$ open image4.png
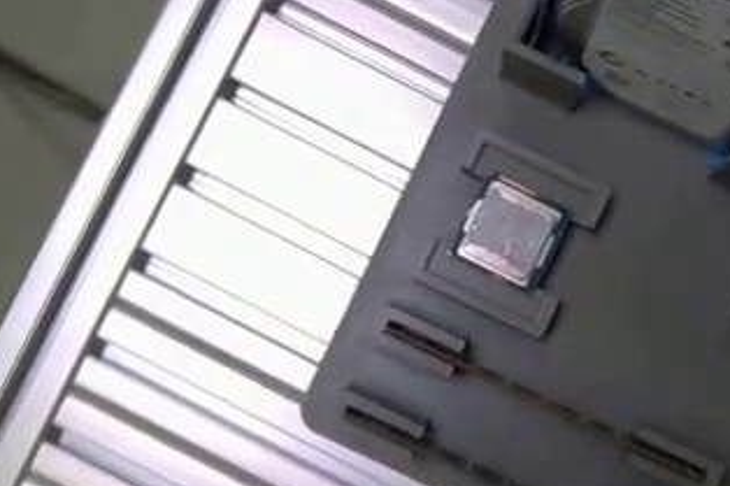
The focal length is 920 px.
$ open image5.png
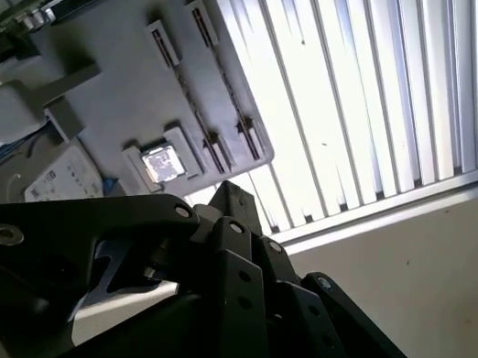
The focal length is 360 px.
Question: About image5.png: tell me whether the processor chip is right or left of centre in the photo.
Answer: left

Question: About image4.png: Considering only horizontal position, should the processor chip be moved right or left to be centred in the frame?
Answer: left

